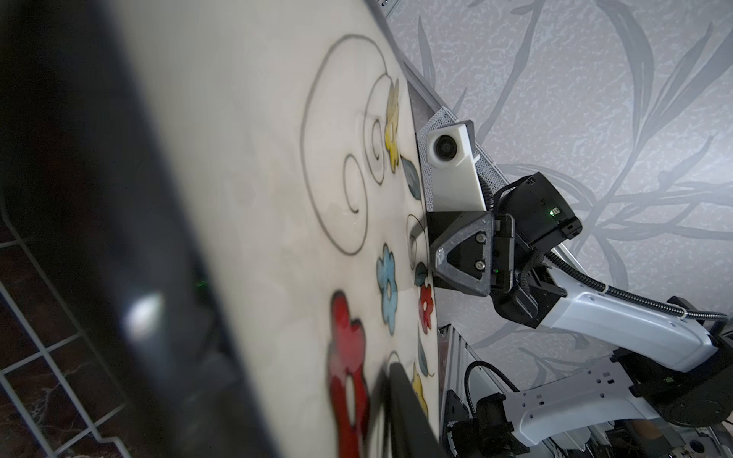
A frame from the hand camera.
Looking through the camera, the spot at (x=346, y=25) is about 75 mm away.
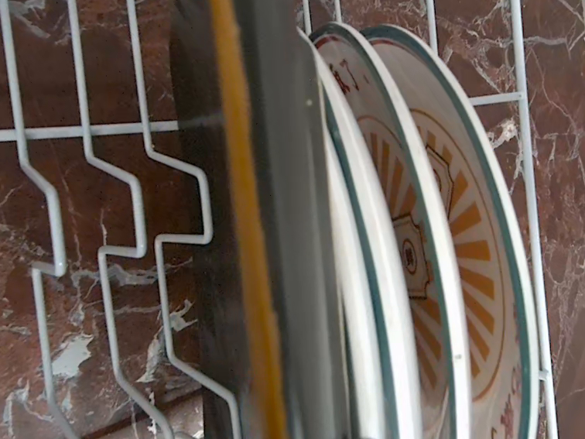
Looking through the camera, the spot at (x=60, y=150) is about 246 mm away.
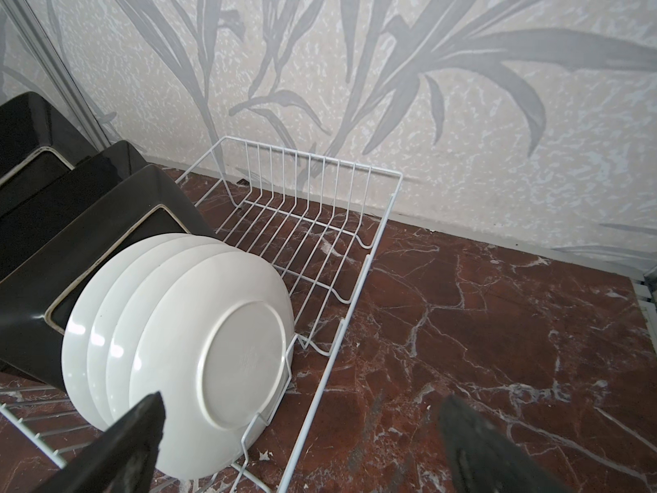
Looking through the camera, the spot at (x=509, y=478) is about 68 mm away.
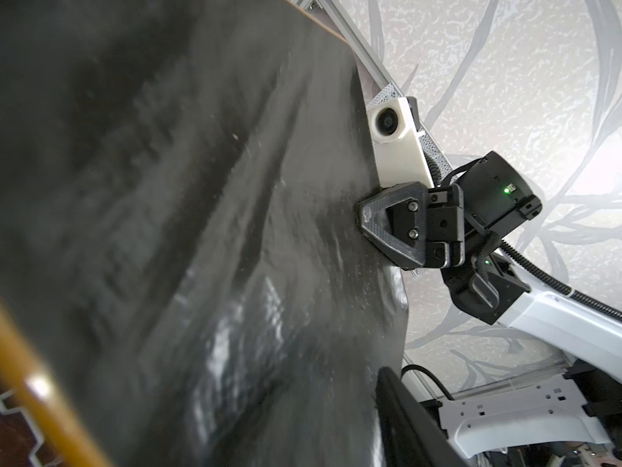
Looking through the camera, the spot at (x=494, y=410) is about 399 mm away.
